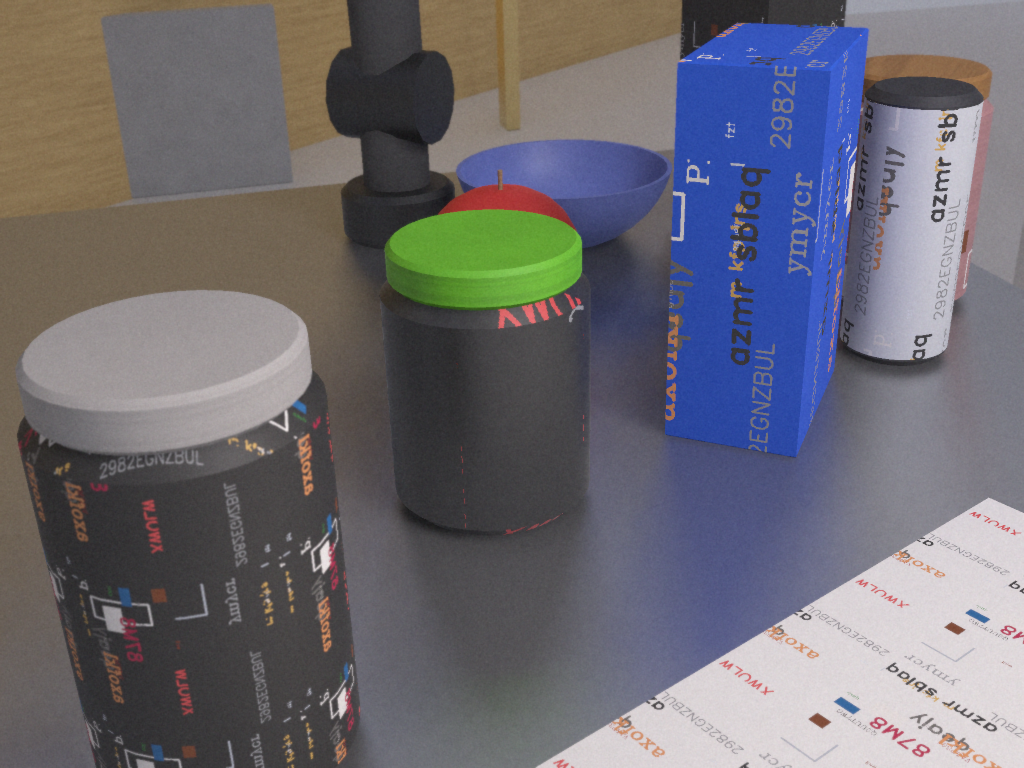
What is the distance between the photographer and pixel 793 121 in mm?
450

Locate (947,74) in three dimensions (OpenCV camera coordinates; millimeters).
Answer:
(224, -159, 604)

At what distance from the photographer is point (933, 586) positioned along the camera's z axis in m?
0.424

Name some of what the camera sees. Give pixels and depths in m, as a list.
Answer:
- box (760, 230): 0.473 m
- bowl (578, 179): 0.825 m

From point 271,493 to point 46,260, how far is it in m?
0.544

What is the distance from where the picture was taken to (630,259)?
0.739 metres

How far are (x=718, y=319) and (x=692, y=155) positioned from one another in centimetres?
7.1

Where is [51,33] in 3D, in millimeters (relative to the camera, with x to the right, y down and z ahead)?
(-1086, -827, 2776)

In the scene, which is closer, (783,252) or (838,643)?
(838,643)

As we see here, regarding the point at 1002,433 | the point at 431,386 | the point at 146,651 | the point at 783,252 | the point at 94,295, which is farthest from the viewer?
the point at 94,295

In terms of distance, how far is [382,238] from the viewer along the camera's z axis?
2.497 ft

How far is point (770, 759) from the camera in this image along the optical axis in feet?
1.146

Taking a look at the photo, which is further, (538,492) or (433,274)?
(538,492)

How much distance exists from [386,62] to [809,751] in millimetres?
513

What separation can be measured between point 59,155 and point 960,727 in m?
2.879

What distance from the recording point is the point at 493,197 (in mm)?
606

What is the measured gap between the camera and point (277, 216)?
0.838m

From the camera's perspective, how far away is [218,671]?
304 millimetres
